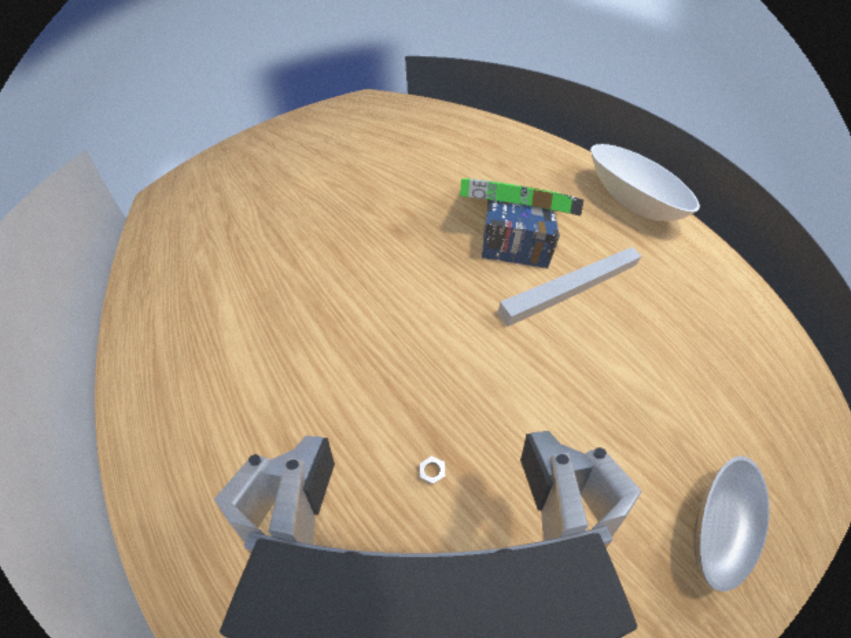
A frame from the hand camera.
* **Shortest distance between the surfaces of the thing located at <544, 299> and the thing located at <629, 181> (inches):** 2.9 in
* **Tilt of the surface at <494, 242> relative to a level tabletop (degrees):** 90°
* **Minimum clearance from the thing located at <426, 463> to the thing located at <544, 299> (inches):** 4.0 in
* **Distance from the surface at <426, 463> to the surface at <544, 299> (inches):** 5.3 in
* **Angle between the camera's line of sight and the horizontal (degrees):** 54°
